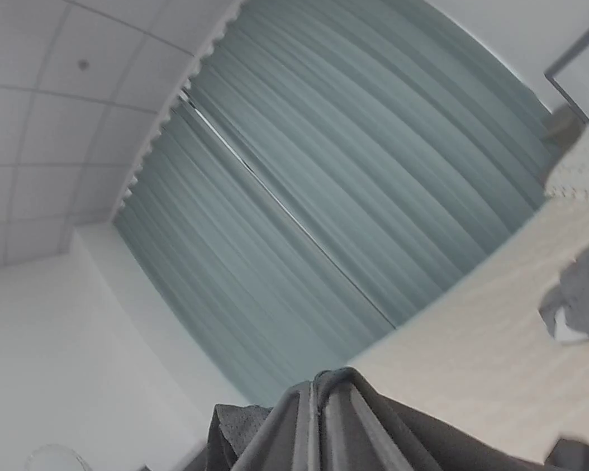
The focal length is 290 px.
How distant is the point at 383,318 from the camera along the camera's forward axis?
1.910 m

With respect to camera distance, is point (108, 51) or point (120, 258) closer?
point (108, 51)

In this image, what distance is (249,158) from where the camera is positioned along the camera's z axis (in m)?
2.146

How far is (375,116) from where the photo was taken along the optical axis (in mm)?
1734

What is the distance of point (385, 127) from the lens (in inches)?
67.76

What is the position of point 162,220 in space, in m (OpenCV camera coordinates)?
(-1.259, -0.135, 2.635)

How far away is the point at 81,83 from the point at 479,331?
2.645 m

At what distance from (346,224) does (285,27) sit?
1.534 m

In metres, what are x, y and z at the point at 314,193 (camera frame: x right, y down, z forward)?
(0.136, -0.292, 1.983)

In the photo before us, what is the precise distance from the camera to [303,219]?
204.7 centimetres

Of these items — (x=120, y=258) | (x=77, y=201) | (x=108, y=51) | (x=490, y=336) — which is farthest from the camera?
(x=120, y=258)

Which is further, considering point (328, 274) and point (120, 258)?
point (120, 258)

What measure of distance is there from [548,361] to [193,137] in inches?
102.82

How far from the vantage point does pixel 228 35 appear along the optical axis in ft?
6.795

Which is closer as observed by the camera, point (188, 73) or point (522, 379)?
point (522, 379)

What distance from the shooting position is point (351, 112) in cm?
179.4

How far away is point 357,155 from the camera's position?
1.822 m

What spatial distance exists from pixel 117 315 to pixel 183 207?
1.218 meters

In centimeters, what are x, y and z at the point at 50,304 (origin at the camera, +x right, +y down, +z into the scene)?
(-234.8, 66.1, 227.1)

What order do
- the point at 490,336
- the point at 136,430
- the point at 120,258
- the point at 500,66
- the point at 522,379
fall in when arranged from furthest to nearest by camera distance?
the point at 120,258 > the point at 136,430 > the point at 500,66 > the point at 490,336 > the point at 522,379

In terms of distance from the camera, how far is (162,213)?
2619 millimetres

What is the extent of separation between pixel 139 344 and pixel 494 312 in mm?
2716

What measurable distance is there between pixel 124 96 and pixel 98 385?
96.02 inches
